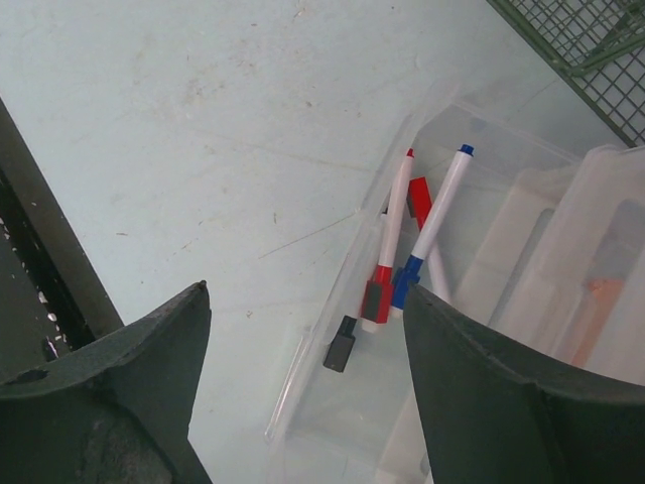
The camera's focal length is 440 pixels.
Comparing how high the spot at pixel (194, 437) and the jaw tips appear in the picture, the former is lower.
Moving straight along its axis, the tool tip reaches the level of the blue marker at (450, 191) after 104 millimetres.
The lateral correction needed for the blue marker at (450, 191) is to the right.
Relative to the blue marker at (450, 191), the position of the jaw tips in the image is lower.
